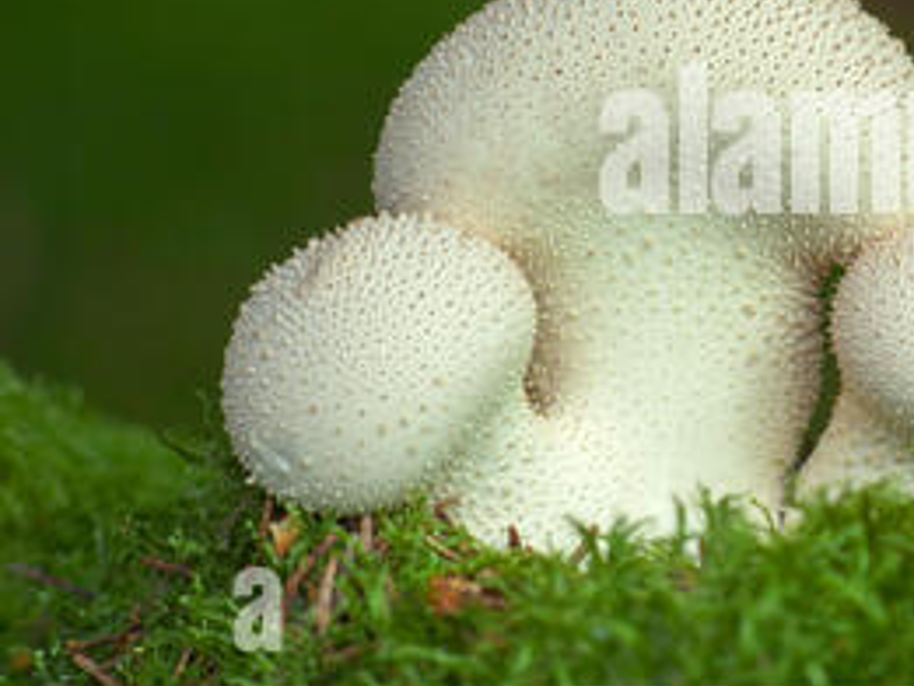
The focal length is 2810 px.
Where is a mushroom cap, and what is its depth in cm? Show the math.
Location: (607, 43)
Edges: (383, 134), (908, 57)
Size in the image = √((908 - 383)² + (134 - 57)²) = 531 px
Real size ≈ 4.6 cm
Depth = focal length · real size / size in the image = 2810 · 4.6 / 531 = 24.3 cm
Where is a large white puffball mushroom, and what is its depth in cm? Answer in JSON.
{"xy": [670, 278], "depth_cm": 24.7}
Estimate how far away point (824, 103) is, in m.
0.242
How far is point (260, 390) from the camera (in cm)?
22.8
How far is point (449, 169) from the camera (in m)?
0.244
